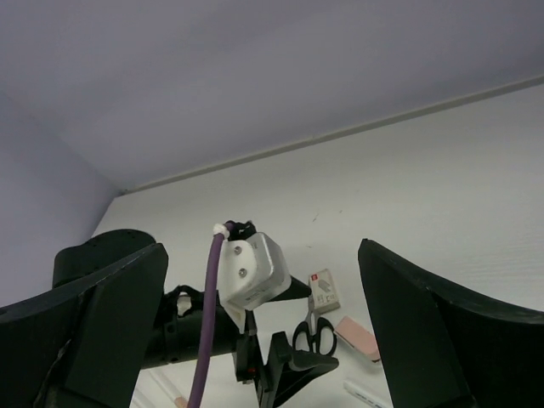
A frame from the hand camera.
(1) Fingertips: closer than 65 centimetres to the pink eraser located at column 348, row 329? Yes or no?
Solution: yes
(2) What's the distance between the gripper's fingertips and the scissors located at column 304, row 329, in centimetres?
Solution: 32.0
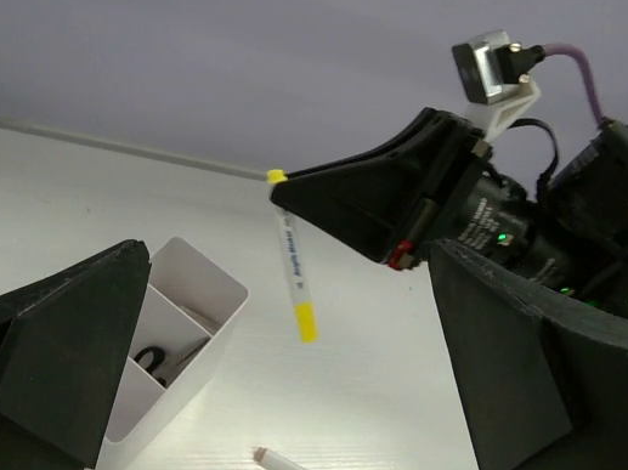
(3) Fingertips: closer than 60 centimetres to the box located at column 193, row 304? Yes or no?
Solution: yes
